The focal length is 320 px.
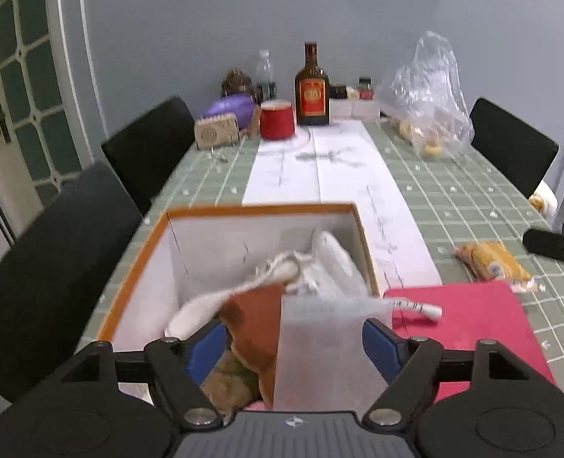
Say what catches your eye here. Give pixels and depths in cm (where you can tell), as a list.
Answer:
- rust-brown cloth (260, 327): 23.5 cm
- translucent foam pouch (320, 356): 18.4 cm
- green checked tablecloth (461, 204): 51.9 cm
- white cloth (199, 308)
- pink lid (470, 327): 18.3 cm
- yellow snack packet (491, 261): 33.7 cm

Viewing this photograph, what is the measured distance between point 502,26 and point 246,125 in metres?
1.006

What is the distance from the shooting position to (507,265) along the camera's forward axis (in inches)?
12.53

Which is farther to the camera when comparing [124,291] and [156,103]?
[156,103]

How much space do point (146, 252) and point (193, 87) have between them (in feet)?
2.871

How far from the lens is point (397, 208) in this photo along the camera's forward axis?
1.700 feet

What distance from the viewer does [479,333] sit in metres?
0.178

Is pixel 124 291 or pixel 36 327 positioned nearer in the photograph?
pixel 124 291

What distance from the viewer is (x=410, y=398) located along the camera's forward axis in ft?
0.206

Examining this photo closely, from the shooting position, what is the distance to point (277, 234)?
0.352m

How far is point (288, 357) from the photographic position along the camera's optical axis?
0.192m

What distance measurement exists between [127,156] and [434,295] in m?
0.628

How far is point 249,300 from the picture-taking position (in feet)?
0.820

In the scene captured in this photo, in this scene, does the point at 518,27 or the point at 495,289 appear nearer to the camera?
the point at 495,289

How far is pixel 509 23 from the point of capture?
0.743 meters

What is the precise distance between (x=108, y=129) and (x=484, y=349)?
1.306m

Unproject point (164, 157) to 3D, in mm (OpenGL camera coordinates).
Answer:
(-294, 181, -737)

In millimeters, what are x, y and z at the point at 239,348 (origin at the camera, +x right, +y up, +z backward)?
(-34, -93, -232)
